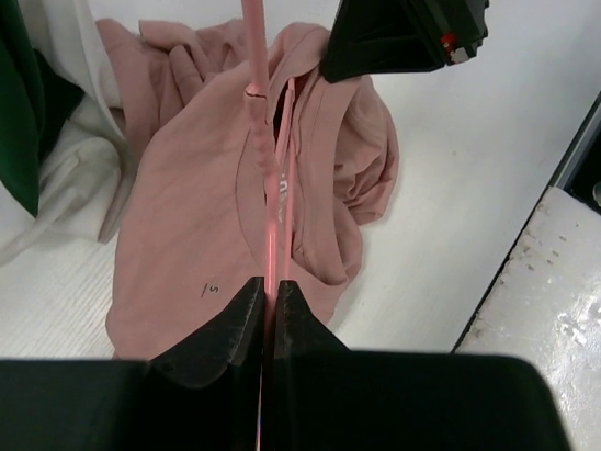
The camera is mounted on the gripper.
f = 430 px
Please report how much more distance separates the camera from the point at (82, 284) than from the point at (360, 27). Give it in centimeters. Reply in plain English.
About 12.9 centimeters.
